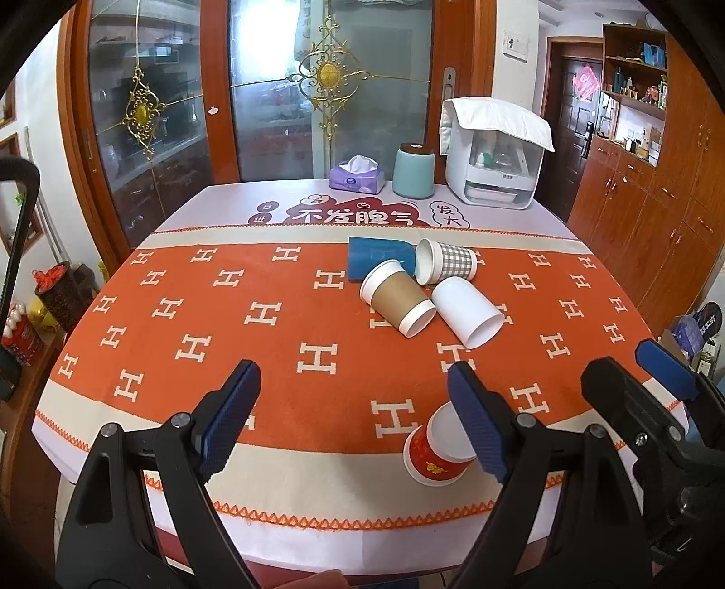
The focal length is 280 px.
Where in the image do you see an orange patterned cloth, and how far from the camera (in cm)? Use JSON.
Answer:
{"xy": [226, 317], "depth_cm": 39.2}

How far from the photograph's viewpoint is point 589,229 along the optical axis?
180.9 centimetres

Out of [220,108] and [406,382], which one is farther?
[220,108]

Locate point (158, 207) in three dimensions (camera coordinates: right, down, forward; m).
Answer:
(-0.923, -0.364, 1.026)

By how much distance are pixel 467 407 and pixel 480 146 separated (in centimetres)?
75.3

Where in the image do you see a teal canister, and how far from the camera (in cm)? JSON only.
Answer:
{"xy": [413, 171], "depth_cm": 69.7}

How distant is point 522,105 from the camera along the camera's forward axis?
0.677 meters

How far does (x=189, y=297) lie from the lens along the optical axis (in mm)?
422

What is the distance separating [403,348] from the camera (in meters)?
0.362

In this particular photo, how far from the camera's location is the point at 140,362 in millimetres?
311

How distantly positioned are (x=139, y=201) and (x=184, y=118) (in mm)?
511

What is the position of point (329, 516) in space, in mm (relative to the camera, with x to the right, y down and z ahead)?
(-26, 222, 199)

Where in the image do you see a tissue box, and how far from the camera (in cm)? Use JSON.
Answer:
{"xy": [357, 177], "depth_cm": 74.2}

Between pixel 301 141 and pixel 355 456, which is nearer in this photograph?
pixel 355 456

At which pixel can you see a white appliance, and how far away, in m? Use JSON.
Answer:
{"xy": [493, 163], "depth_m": 0.661}

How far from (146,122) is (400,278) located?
112.2 cm

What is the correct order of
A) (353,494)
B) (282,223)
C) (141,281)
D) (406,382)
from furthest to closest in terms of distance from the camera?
(282,223), (141,281), (406,382), (353,494)

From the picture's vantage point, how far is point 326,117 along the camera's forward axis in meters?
0.768

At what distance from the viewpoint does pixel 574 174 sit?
7.813 ft

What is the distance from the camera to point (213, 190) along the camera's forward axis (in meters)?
0.817

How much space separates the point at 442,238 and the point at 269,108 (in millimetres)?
674
